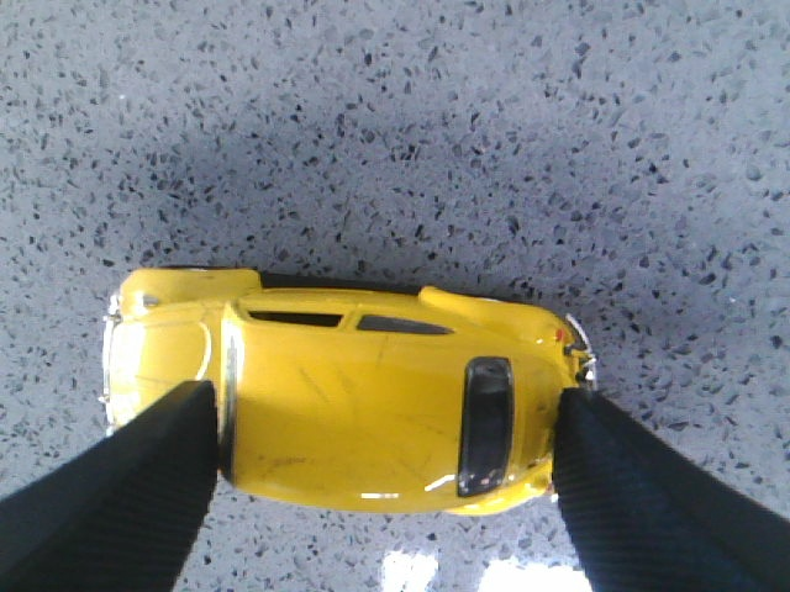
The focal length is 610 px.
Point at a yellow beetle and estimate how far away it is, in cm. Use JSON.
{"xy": [365, 400], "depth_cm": 10.3}
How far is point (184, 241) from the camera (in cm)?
15.4
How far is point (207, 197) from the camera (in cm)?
15.2
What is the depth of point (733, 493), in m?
0.080
